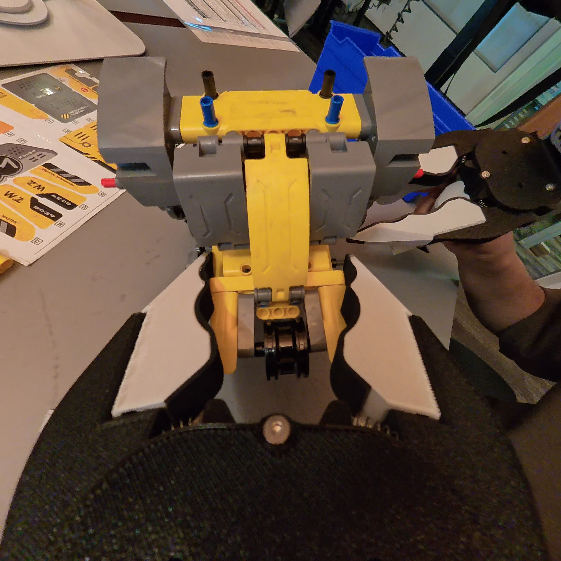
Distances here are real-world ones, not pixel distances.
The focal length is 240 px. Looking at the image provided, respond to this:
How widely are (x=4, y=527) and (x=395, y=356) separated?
177 millimetres

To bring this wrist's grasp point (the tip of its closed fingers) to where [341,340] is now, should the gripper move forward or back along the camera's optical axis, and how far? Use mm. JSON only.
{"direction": "back", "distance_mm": 74}

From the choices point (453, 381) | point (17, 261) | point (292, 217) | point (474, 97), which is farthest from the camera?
point (474, 97)

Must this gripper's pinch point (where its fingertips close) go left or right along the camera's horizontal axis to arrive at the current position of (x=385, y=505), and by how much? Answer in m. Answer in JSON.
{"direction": "right", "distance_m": 0.019}

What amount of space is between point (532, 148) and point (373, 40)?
0.447 meters

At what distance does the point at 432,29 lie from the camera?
3.945m

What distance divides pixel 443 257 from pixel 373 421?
1.360 ft

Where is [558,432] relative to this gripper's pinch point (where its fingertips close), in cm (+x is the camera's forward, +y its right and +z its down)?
(7.0, 26.3, 15.8)

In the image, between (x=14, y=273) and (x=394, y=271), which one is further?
(x=394, y=271)

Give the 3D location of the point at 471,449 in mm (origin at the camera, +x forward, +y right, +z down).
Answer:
(52, 43, 38)

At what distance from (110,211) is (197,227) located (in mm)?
132

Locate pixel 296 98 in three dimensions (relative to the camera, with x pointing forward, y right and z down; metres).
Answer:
(0.101, 0.007, -0.078)

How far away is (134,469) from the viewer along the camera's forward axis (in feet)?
0.151

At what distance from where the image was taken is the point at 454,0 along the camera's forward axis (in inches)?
144.56

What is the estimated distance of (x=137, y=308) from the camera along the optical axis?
0.535ft

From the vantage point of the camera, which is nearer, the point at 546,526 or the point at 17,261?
the point at 17,261

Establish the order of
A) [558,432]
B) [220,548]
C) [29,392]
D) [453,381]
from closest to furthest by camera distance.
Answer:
[220,548], [453,381], [29,392], [558,432]

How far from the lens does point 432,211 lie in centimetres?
18.9

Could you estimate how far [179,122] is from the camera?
9.3cm

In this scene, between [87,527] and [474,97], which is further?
[474,97]

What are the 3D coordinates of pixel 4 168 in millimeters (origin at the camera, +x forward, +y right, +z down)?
(165, -193, -78)

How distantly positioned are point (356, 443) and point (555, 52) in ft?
20.943

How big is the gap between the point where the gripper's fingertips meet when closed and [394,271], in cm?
22.2

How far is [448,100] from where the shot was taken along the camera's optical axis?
14.861 feet

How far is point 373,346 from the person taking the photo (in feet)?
0.252

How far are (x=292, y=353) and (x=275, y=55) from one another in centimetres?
58.5

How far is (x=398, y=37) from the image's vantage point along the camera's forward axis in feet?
14.009
